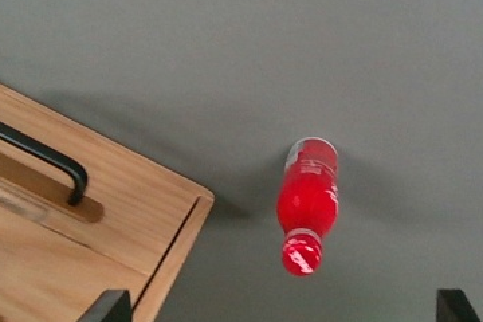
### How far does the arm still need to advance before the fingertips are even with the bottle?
Approx. 26.7 centimetres

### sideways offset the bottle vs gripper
0.7 centimetres to the right

